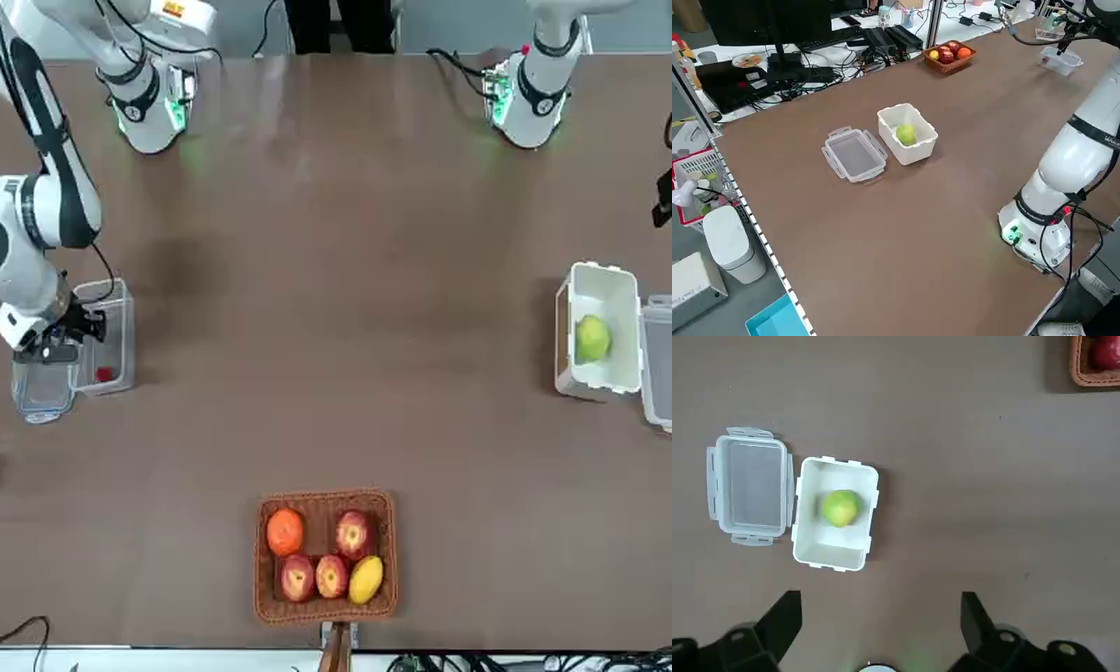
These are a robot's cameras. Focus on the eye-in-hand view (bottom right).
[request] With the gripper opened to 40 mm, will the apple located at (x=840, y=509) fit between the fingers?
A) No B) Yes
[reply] A) No
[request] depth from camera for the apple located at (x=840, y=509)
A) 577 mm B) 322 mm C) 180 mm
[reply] A) 577 mm
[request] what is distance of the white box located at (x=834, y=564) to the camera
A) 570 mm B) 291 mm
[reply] A) 570 mm
